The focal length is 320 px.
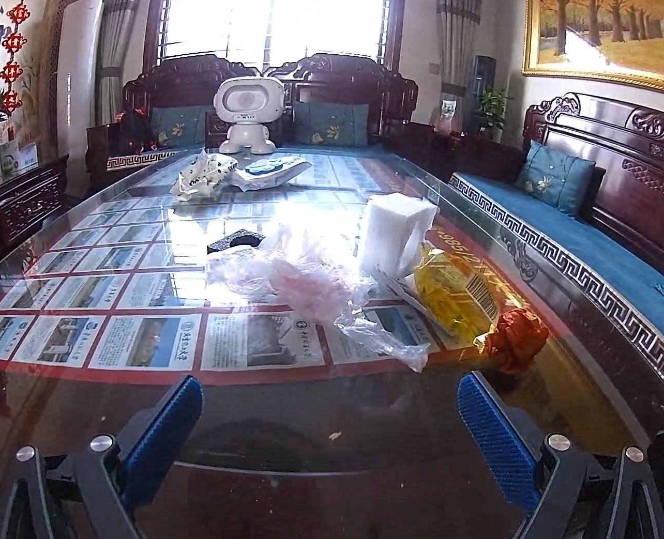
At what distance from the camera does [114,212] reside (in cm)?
50.1

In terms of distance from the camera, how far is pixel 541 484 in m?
0.049

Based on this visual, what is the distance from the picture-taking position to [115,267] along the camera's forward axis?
0.329 metres

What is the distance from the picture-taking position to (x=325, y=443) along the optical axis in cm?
17.6

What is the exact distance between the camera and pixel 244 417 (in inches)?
7.33

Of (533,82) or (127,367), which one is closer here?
(127,367)

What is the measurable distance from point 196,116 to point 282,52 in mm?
819

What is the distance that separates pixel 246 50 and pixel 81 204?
205.2 centimetres

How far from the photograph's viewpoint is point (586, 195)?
115.3 cm

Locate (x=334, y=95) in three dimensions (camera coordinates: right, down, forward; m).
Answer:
(0.021, -1.223, 2.004)

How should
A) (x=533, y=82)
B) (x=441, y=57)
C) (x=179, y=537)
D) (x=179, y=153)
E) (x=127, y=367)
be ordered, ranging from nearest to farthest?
(x=179, y=537), (x=127, y=367), (x=179, y=153), (x=533, y=82), (x=441, y=57)

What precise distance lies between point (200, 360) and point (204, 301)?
0.269 feet

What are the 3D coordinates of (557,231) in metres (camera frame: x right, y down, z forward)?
(0.820, -0.152, 0.947)

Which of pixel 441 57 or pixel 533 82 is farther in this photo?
pixel 441 57

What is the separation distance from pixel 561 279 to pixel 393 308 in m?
0.322

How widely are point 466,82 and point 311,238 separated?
94.72 inches

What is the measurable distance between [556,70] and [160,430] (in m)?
2.290

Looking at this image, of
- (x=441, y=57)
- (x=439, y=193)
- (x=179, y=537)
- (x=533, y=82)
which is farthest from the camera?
(x=441, y=57)

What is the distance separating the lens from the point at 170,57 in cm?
184.7

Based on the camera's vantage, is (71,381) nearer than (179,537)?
No

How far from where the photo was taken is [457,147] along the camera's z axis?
61.41 inches

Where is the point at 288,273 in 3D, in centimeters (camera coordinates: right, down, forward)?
(-3.5, 0.3, 25.5)

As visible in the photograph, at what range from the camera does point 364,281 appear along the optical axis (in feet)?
0.861
